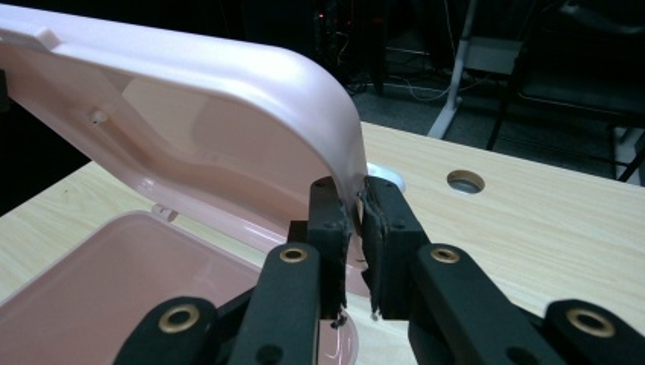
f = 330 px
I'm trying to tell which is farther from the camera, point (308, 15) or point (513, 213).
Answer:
point (308, 15)
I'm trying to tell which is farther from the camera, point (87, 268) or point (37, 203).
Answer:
point (37, 203)
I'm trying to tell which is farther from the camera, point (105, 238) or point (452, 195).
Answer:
point (452, 195)
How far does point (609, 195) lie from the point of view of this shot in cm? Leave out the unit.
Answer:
42.4
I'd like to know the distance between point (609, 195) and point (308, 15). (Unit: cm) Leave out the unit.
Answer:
143.7
